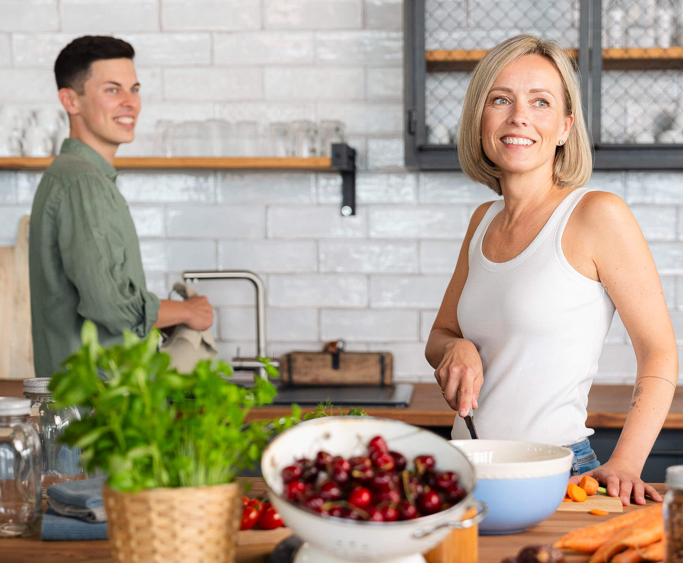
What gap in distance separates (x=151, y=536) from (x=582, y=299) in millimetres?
1033

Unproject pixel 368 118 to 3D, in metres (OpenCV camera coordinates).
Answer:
(0.11, -0.66, 3.01)

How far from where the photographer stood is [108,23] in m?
3.07

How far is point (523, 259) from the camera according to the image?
1.60m

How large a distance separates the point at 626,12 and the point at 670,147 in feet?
1.64

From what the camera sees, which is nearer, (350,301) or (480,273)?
(480,273)

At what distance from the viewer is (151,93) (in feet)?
10.1

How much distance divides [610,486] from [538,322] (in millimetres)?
397

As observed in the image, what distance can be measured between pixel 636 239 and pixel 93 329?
111cm

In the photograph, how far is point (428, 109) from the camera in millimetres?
2782

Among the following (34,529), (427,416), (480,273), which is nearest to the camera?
(34,529)

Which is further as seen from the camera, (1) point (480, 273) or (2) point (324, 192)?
(2) point (324, 192)

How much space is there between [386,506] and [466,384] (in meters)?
0.63

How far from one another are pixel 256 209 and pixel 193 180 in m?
0.29

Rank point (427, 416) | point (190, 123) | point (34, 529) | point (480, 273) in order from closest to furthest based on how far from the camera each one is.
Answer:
point (34, 529)
point (480, 273)
point (427, 416)
point (190, 123)

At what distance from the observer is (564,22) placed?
278cm

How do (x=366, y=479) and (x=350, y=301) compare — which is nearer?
(x=366, y=479)

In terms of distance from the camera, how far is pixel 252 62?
3.04 metres

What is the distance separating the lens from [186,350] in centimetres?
255

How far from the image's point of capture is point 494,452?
114 centimetres

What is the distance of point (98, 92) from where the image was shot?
2294 millimetres

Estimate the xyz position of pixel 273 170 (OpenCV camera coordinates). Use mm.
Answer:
(-277, -450, 3033)

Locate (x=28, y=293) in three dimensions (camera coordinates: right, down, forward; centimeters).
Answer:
(-123, 5, 292)
